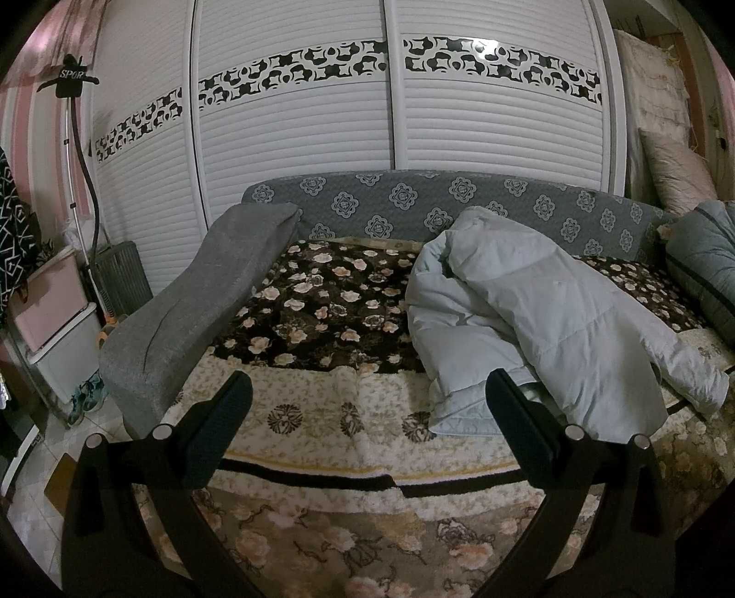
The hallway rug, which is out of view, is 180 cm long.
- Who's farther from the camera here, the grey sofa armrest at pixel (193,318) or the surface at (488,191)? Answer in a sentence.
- I think the surface at (488,191).
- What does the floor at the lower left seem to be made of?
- It seems to be made of pale, glossy tiles.
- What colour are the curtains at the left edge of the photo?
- The curtains are pink and white.
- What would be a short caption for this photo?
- Robot grippers facing a sofa
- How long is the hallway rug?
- The hallway rug is 180 cm long.
